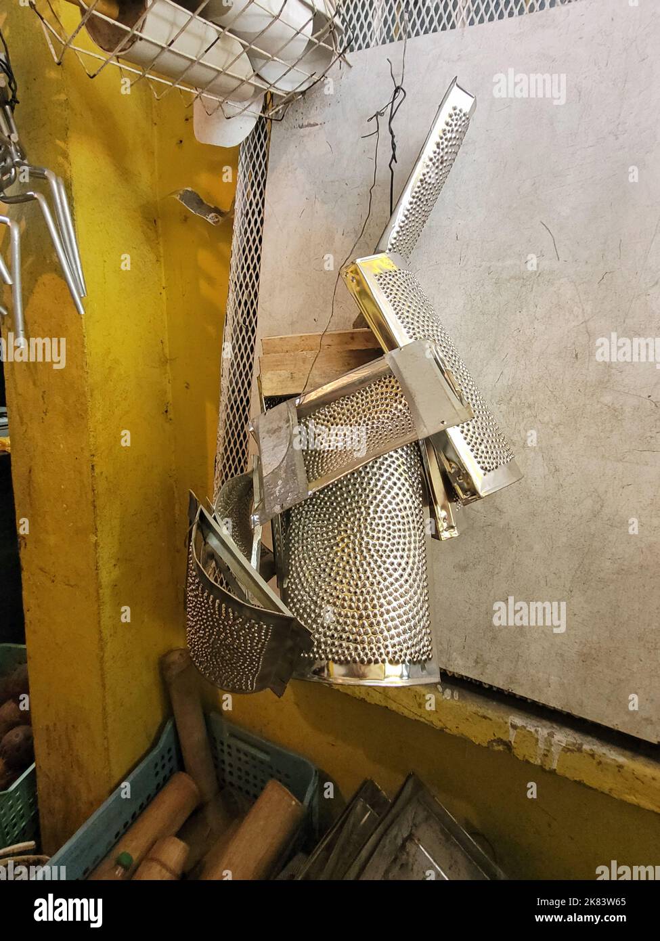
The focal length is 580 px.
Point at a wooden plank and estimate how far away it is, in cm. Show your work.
Position in the image: (300, 366)
Opposite edges: (260, 379), (381, 354)
Span in pixels = √((381 - 260)² + (379 - 354)²) = 124 px
Real span ≈ 13.4 cm
Distance from the camera = focal length · real span / span in pixels = 580 · 13.4 / 124 = 62.7 cm
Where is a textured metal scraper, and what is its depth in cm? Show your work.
Position in the image: (421, 321)
Opposite edges: (370, 257), (498, 489)
Span in pixels = √((498 - 370)² + (489 - 257)²) = 265 px
Real span ≈ 25.9 cm
Distance from the camera = focal length · real span / span in pixels = 580 · 25.9 / 265 = 56.7 cm
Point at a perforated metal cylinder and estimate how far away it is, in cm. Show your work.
Position in the image: (363, 574)
Opposite edges: (364, 465), (364, 682)
Span in pixels = 682 - 465 = 217 px
Real span ≈ 21.4 cm
Distance from the camera = focal length · real span / span in pixels = 580 · 21.4 / 217 = 57.2 cm
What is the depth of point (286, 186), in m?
0.80
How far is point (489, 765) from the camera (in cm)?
83.5
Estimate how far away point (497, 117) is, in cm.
67.6
